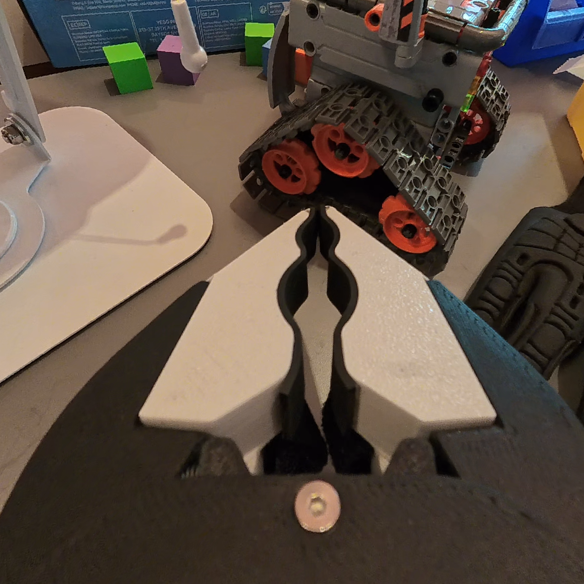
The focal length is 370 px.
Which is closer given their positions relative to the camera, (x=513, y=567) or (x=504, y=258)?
(x=513, y=567)

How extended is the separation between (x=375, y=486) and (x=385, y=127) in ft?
0.490

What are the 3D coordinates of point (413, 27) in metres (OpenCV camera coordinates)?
(0.044, -0.095, 0.119)

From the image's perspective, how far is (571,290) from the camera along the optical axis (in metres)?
0.170

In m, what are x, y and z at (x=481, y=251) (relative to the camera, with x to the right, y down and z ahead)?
(0.117, -0.026, 0.216)

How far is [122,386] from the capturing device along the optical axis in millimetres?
75

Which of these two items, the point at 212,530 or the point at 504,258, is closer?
the point at 212,530

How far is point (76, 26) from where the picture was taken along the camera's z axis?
273 millimetres

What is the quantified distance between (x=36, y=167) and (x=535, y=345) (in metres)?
0.289

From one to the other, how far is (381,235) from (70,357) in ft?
0.539

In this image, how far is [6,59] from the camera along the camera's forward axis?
6.94 inches

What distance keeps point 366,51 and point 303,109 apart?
0.150 feet

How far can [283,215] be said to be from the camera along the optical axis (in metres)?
0.224

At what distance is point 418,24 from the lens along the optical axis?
0.119 m

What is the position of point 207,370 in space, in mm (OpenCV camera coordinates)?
(-16, 15, 76)

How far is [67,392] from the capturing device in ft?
0.570

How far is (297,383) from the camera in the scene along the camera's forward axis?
2.99 inches

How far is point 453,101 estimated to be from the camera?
0.148m

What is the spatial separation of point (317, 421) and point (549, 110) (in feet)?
1.086

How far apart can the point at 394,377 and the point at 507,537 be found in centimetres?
2.9
